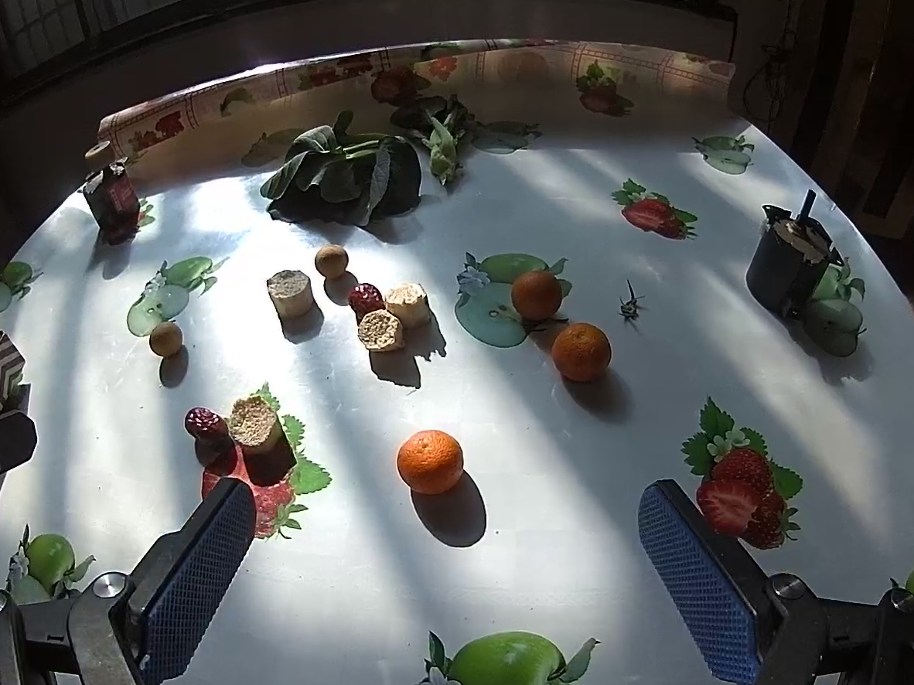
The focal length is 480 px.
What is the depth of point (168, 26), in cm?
102.4
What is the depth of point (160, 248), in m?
0.39
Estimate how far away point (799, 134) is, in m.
1.03
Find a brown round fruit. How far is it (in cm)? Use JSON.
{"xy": [535, 292], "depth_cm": 28.2}
